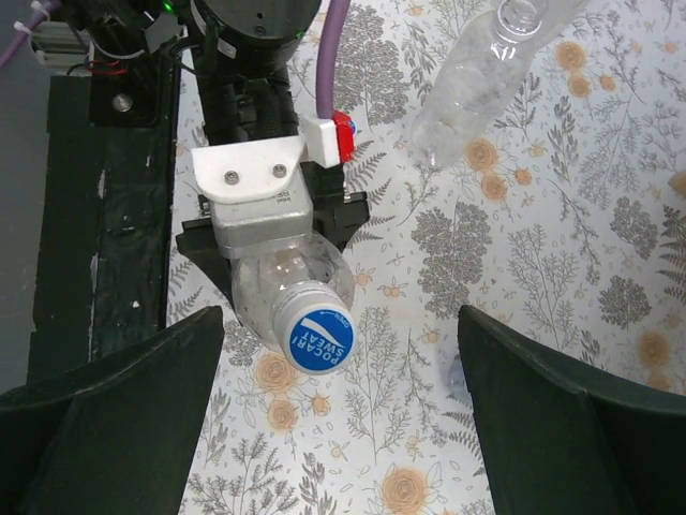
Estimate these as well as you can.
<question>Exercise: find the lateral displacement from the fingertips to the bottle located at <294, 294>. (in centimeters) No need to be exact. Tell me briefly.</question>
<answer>Just about 2 cm to the left.</answer>
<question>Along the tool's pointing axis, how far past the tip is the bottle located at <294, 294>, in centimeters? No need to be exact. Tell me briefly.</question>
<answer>Approx. 2 cm.</answer>
